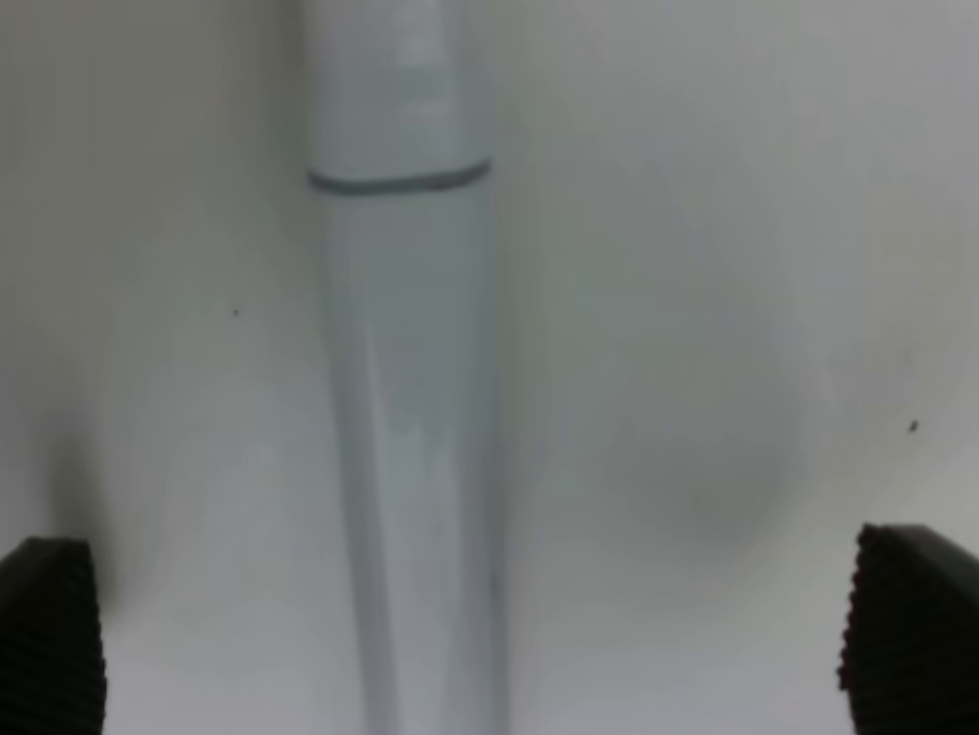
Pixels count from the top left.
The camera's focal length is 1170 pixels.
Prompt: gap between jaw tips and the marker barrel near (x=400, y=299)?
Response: 34 mm

